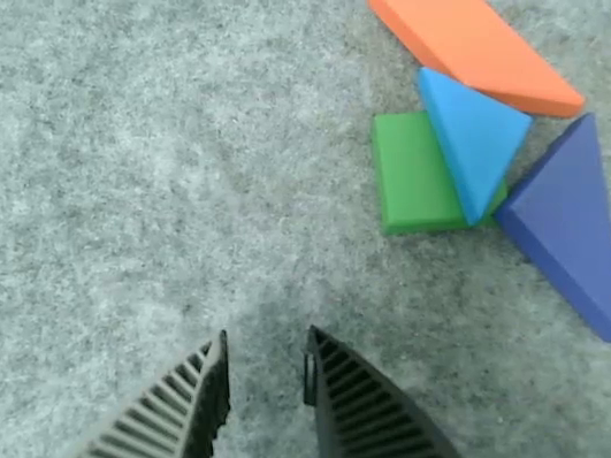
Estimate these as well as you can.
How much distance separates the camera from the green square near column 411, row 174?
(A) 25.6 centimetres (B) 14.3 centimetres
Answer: (B) 14.3 centimetres
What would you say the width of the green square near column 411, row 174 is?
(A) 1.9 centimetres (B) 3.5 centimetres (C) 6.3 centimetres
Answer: (A) 1.9 centimetres
